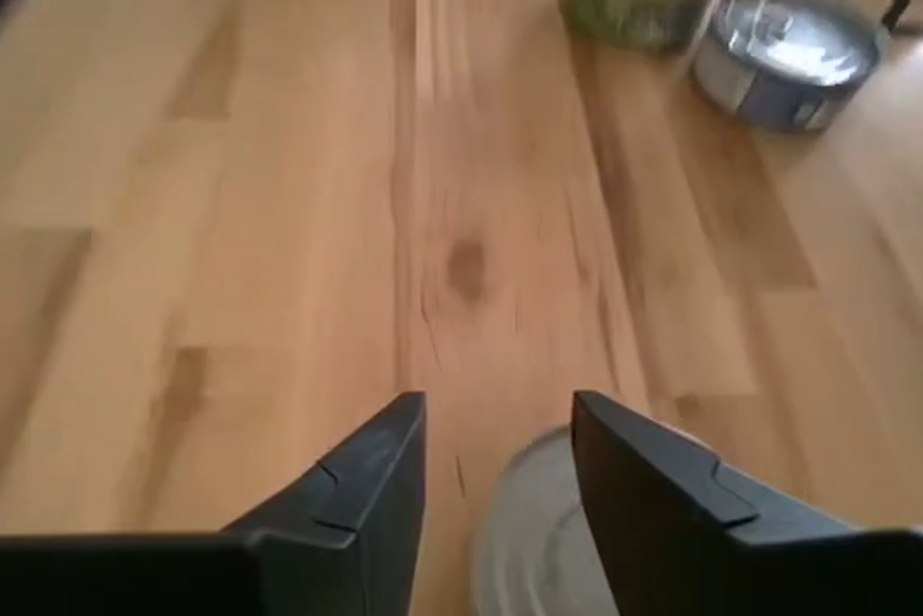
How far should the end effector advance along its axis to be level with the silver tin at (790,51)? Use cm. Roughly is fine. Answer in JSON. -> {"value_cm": 22}
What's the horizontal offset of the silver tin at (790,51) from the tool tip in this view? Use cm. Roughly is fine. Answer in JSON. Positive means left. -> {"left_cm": -16}
